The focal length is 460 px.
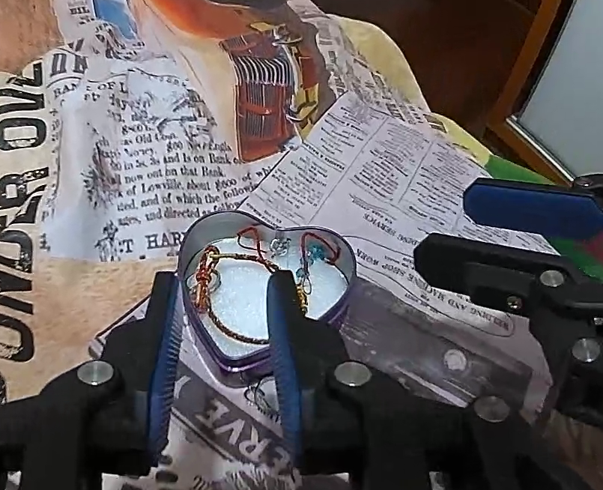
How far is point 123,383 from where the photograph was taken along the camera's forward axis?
7.7 cm

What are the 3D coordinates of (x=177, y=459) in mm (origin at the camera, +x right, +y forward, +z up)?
(-53, 194, -103)

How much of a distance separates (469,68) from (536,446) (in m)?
1.849

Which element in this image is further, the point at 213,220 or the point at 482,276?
the point at 213,220

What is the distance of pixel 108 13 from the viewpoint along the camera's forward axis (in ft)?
1.753

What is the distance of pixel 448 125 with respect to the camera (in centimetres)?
42.8

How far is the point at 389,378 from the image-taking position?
0.085 meters

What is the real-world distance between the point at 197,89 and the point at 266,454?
0.912 ft

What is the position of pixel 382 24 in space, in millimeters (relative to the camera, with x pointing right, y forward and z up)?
(359, 1725, 885)

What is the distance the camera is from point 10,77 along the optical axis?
300 mm

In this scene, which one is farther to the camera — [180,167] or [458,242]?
[180,167]

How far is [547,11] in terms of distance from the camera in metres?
0.974

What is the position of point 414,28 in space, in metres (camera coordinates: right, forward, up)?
(0.510, 1.770, 0.893)

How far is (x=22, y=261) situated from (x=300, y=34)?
1.269ft

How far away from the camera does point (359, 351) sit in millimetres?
259

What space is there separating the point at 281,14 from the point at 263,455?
0.537m

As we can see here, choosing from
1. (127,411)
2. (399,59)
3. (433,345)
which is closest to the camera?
(127,411)

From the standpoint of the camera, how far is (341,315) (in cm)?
25.4

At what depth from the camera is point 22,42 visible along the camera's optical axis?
40.8 cm

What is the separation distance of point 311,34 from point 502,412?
0.493 meters

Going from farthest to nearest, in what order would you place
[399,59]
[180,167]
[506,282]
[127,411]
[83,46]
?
[399,59]
[83,46]
[180,167]
[506,282]
[127,411]

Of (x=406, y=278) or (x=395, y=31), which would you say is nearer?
(x=406, y=278)

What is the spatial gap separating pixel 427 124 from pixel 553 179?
1023 mm
